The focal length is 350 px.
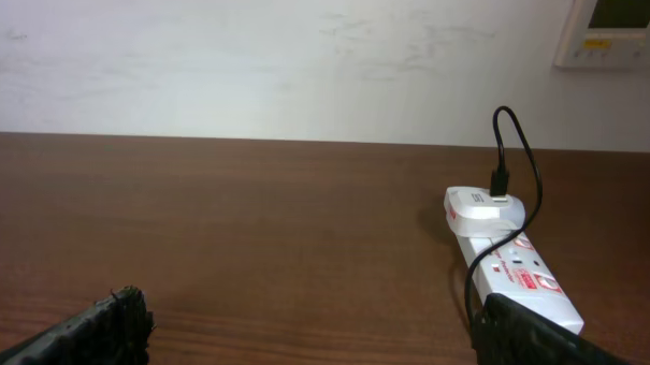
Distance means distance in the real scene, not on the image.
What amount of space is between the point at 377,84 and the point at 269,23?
196mm

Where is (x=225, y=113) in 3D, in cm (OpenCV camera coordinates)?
(-17.6, -12.2, 60.9)

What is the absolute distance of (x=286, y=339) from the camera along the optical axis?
0.28 metres

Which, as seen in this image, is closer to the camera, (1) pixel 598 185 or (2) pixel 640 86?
(1) pixel 598 185

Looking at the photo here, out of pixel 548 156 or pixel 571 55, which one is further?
pixel 548 156

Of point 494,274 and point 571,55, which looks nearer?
point 494,274

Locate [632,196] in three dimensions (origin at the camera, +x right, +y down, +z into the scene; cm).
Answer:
(41.6, 2.0, 47.9)

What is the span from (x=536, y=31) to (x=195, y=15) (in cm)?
51.9

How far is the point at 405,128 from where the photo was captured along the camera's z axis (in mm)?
608

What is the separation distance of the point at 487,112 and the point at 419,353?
0.45 m

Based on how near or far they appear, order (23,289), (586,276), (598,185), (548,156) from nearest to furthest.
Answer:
(23,289)
(586,276)
(598,185)
(548,156)

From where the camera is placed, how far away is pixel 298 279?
0.34 metres

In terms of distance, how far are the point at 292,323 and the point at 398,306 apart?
94 millimetres

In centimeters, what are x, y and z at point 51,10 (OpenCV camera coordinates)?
(-43.6, -27.4, 53.6)

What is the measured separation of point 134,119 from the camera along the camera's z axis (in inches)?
24.50

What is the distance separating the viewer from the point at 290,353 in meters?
0.27

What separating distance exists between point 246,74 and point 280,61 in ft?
0.20

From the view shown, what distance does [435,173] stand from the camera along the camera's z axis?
1.735 feet

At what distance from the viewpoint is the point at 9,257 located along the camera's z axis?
354mm

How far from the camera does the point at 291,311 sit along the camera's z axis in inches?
11.91

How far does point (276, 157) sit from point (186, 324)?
327 millimetres

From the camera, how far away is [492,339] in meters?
0.09

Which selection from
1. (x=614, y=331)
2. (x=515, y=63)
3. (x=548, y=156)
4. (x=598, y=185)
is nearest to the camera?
(x=614, y=331)
